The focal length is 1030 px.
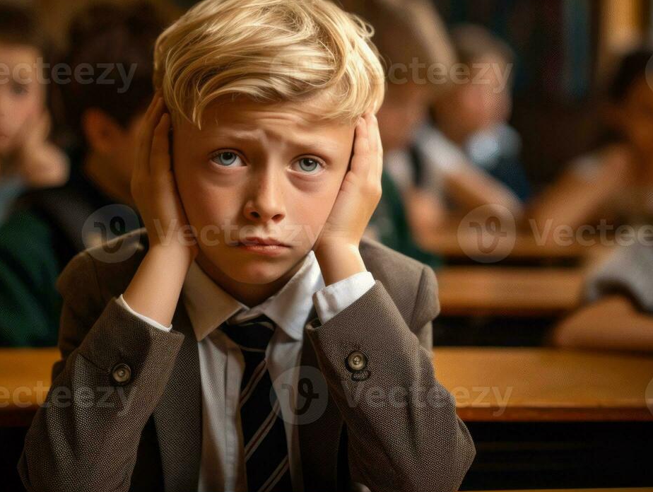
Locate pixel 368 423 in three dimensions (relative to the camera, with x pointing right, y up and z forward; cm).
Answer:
(5, -20, 116)

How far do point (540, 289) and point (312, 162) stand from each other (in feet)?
6.14

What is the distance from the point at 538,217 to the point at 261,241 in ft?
10.8

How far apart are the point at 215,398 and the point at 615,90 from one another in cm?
291

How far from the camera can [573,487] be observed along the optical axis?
5.10 feet

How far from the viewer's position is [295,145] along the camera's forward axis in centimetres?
119

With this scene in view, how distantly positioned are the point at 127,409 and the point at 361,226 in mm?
357

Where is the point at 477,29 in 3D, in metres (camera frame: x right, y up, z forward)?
(1.02, 1.47, 7.05)

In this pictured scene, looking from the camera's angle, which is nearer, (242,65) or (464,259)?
(242,65)

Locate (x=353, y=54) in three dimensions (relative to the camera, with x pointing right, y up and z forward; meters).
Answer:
(0.03, 0.23, 1.25)

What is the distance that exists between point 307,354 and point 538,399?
363 millimetres

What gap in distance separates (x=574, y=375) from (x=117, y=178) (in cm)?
107

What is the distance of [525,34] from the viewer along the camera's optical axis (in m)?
7.00

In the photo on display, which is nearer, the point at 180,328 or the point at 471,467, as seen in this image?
the point at 180,328

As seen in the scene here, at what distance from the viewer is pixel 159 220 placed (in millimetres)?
1251

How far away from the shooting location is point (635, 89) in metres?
3.74

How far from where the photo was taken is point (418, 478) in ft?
3.70

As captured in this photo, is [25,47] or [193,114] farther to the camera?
[25,47]

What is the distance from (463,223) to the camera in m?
4.87

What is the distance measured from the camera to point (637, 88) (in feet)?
12.2

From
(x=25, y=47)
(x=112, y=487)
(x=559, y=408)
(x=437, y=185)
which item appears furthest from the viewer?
(x=437, y=185)

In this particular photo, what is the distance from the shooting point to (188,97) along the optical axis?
1209 mm

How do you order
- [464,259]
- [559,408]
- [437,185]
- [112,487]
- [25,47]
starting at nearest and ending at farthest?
[112,487] < [559,408] < [25,47] < [464,259] < [437,185]
